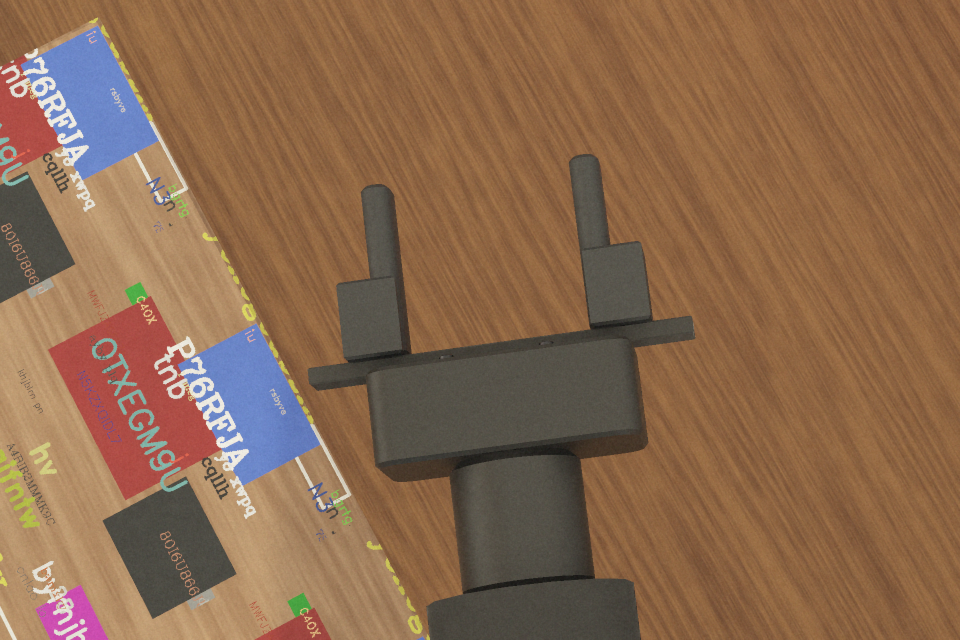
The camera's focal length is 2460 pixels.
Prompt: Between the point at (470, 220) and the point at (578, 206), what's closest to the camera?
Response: point at (578, 206)

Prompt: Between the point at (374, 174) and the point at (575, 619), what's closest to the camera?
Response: point at (575, 619)

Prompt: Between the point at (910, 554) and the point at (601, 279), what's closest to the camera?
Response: point at (601, 279)

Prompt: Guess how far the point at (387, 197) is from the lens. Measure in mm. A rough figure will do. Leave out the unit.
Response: 854

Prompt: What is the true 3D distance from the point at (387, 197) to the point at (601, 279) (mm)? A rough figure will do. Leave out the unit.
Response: 81

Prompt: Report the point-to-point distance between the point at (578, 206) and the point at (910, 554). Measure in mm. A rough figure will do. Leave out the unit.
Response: 1210

